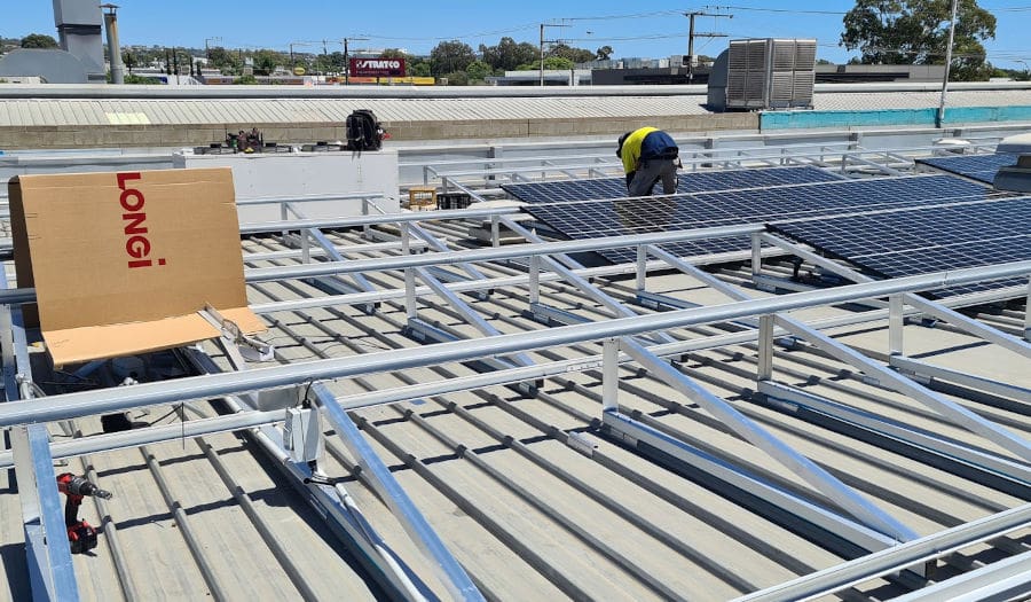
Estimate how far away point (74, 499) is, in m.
4.105
